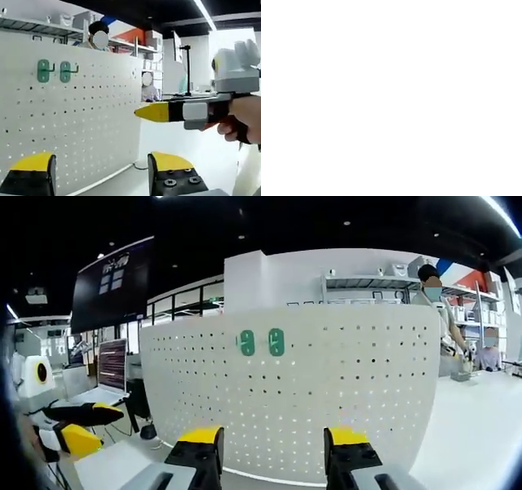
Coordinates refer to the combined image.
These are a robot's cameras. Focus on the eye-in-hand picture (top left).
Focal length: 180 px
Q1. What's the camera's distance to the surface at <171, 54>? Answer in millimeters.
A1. about 5269 mm

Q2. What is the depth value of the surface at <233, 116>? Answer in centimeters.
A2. about 23.2 cm

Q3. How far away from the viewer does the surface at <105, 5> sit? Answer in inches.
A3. about 135.1 in

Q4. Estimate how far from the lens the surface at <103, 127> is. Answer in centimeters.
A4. about 45.1 cm

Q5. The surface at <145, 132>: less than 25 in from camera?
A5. no

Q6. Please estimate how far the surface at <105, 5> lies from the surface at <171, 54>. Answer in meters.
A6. about 2.677 m

